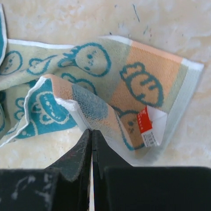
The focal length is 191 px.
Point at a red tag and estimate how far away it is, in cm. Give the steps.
Pixel: (145, 121)
Edges: (145, 145), (154, 108)
Apparent span = sqrt((154 - 145)^2 + (145 - 108)^2) = 38 px
Real span: about 4.6 cm
Depth = focal length * real span / apparent span = 191 * 4.6 / 38 = 23.1 cm
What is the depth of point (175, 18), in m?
0.216
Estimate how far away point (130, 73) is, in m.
0.233
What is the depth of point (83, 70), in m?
0.250
